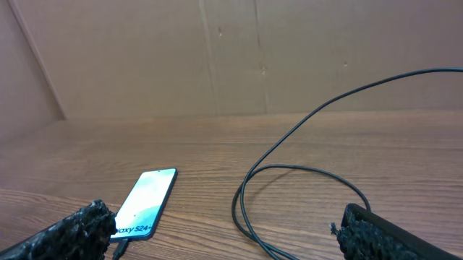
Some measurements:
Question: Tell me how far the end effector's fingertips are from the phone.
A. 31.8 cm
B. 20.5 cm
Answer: A. 31.8 cm

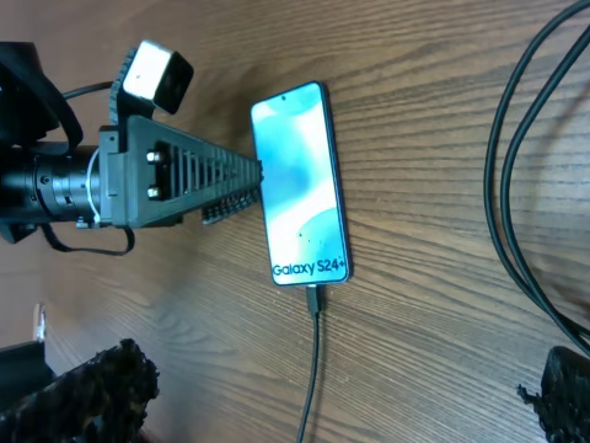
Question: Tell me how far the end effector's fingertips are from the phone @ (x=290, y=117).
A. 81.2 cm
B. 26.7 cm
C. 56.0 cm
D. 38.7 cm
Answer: B. 26.7 cm

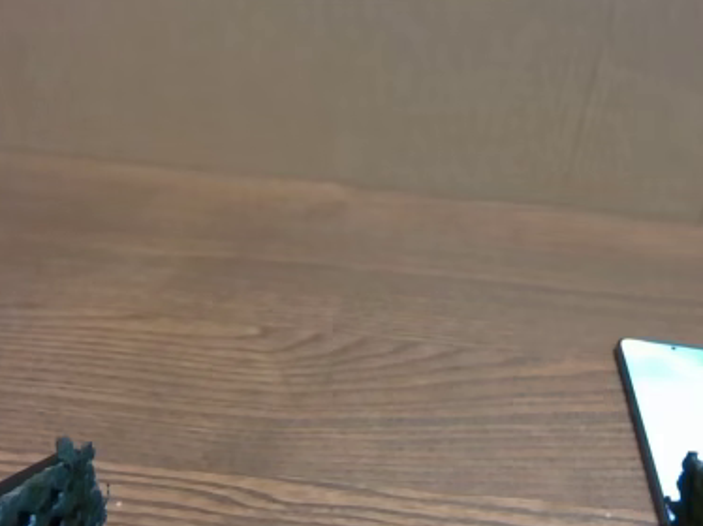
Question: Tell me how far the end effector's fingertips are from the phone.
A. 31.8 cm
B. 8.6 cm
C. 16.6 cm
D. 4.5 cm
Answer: A. 31.8 cm

